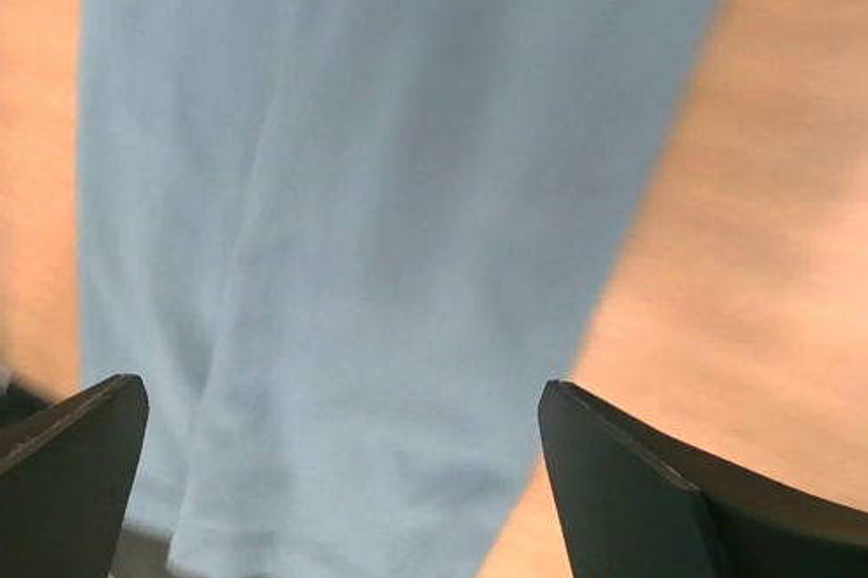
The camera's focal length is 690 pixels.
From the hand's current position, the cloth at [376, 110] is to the right.
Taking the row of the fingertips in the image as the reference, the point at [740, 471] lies below it.
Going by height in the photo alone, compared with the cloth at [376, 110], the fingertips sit lower.
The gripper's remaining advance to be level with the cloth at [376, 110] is 14.4 cm.
